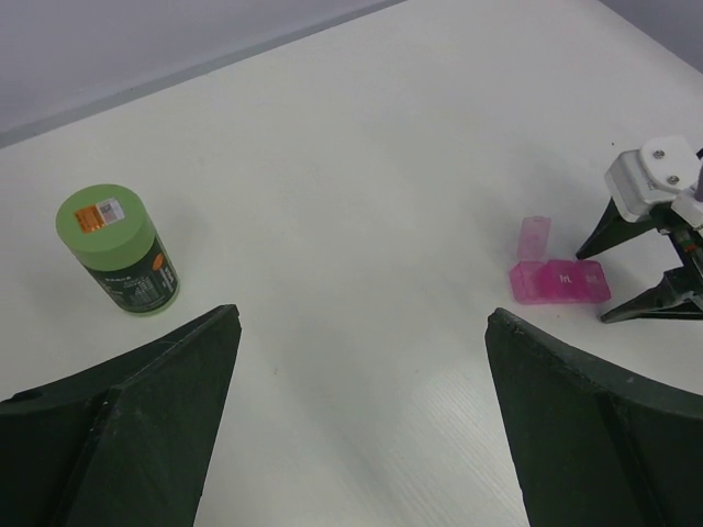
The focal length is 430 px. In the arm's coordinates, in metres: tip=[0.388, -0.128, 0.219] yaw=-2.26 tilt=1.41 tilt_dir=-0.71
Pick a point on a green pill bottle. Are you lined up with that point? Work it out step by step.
Green pill bottle: pixel (105, 227)
Going straight down, the gripper lands at: (329, 426)
Offset right in the picture ≈ -0.142 m
Offset up in the picture ≈ 0.086 m
Picture right, in the arm's axes = (cos(yaw), sin(yaw)) = (cos(-2.26), sin(-2.26)) = (-0.636, -0.772)
Picture up, in the arm's axes = (-sin(yaw), cos(yaw)) = (0.772, -0.636)
Move = offset right × picture right + offset up × picture up = -0.142 × (-0.636, -0.772) + 0.086 × (0.772, -0.636) = (0.157, 0.055) m
Goal = tip + move = (0.388, -0.128) + (0.157, 0.055) = (0.545, -0.073) m
Distance to move = √(0.157² + 0.055²) = 0.166 m
Lined up (within 0.02 m)? 0.166 ≥ 0.02, so no
